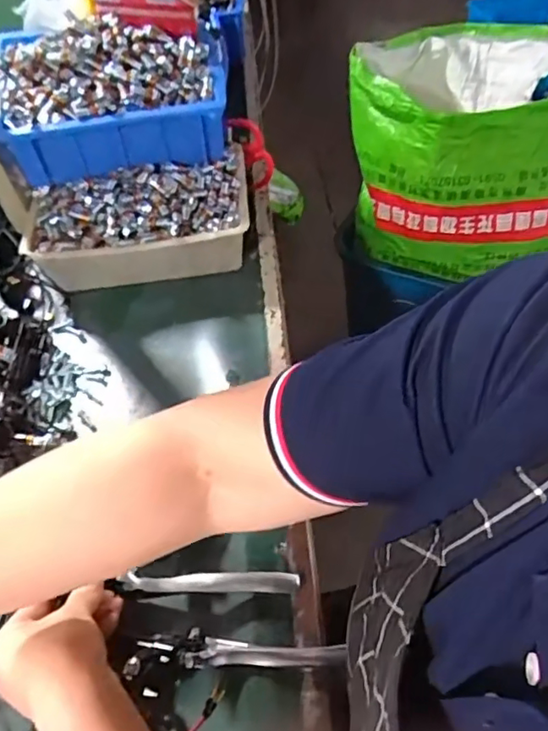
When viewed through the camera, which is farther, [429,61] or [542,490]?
[429,61]

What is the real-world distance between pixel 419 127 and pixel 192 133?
1.285 feet

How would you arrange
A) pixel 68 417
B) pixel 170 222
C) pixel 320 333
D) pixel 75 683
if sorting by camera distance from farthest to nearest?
1. pixel 320 333
2. pixel 170 222
3. pixel 68 417
4. pixel 75 683

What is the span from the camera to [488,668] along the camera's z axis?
0.780 feet

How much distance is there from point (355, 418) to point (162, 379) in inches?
14.44

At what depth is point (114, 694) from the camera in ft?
1.07

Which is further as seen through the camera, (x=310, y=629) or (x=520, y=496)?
(x=310, y=629)

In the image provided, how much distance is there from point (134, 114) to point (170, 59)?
0.263ft

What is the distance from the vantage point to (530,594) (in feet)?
0.74

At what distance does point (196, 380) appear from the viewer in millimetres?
615

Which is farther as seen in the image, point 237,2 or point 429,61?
point 429,61

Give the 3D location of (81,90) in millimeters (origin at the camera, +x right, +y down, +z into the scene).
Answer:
(-196, -282, 629)

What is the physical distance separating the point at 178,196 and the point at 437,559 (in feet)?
1.66

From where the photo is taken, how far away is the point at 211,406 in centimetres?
33.7

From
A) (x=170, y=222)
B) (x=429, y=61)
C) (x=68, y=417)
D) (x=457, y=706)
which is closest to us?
(x=457, y=706)

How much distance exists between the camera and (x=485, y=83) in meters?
1.11

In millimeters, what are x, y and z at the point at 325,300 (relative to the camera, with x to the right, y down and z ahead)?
(150, -184, 1672)

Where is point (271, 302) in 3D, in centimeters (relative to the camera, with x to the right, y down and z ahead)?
(-0.2, -7.1, 66.5)

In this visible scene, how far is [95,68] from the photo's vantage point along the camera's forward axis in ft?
2.10

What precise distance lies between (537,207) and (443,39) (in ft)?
1.26

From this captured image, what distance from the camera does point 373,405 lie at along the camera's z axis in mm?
288

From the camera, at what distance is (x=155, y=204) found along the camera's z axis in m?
0.65

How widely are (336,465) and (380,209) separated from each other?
31.41 inches
